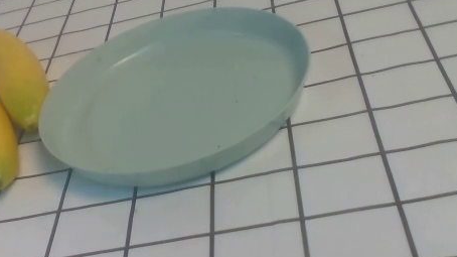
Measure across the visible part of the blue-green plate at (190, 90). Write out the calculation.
True size ≈ 18.9 cm
Opposite edges: (43, 142), (309, 54)
Size in pixels = √((309 - 43)² + (142 - 54)²) = 280 px
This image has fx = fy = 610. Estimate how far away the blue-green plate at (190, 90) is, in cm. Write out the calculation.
Distance = focal length × true size / size in pixels = 610 × 18.9 / 280 = 41.2 cm
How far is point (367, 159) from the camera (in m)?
0.353
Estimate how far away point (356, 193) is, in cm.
33.4
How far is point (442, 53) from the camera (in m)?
0.416
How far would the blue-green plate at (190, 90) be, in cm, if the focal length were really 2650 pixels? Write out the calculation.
Distance = focal length × true size / size in pixels = 2650 × 18.9 / 280 = 178.9 cm
